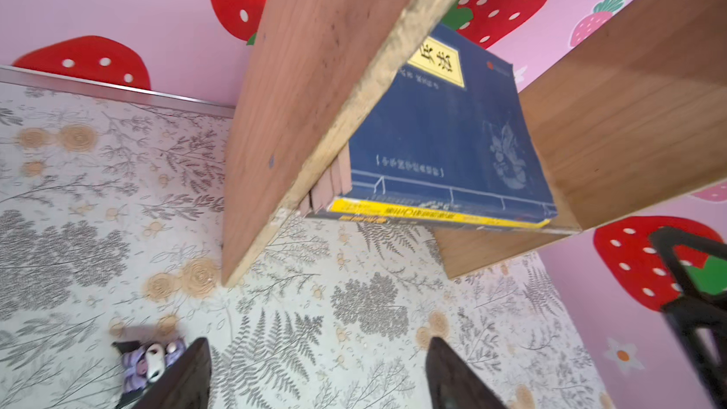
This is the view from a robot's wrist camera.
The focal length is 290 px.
Looking at the image, is the navy book @ (448, 138) situated on the gripper's left or right? Answer: Right.
Would the gripper still be short of the navy book @ (448, 138) after advancing 22 cm in the direction it points? (Y/N) Answer: N.
